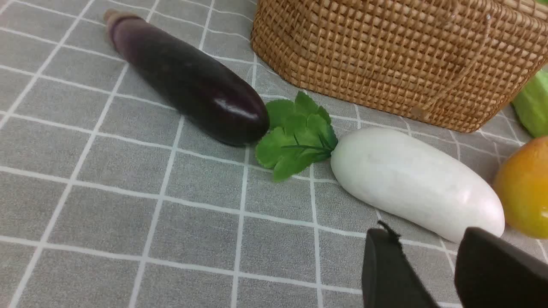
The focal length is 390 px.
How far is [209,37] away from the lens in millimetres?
353

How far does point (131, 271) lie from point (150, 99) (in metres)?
0.13

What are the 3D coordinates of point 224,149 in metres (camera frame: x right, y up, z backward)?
(-0.036, 0.006, -0.267)

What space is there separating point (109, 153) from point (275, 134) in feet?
0.33

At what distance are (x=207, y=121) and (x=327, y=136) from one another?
8.2 cm

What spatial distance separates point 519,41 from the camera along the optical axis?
281mm

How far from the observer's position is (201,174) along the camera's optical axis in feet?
0.80

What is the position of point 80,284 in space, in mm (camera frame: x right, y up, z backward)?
(-90, -58, -178)

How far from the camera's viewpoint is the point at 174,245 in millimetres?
207

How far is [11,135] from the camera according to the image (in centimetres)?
21.6

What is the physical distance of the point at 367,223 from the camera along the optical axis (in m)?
0.27

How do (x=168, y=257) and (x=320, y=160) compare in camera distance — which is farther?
(x=320, y=160)

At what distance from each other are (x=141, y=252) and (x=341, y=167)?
134 millimetres

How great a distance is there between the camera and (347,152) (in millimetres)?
254

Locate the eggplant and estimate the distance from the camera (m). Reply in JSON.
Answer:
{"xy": [188, 81], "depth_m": 0.250}

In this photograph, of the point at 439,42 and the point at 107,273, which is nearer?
the point at 107,273

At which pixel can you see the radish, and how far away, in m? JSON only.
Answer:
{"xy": [415, 183], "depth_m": 0.242}

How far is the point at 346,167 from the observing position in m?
0.26

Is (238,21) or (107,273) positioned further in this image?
(238,21)
